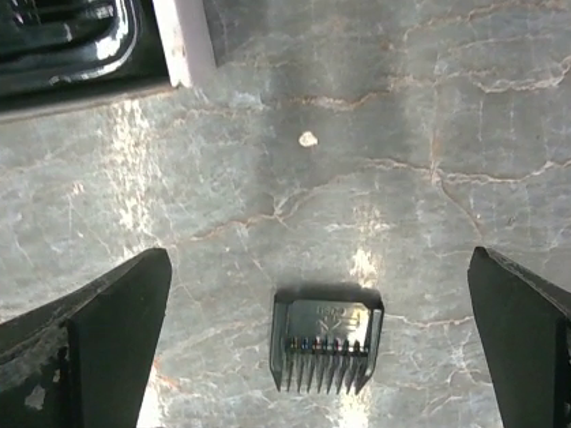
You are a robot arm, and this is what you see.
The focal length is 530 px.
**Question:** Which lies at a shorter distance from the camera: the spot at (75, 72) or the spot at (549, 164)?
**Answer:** spot at (75, 72)

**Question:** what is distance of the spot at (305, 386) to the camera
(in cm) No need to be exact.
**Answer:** 26

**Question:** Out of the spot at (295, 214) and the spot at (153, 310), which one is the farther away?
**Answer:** spot at (295, 214)

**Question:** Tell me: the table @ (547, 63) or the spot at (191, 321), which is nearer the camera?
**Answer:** table @ (547, 63)

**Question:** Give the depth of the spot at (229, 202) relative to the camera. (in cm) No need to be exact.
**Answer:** 23

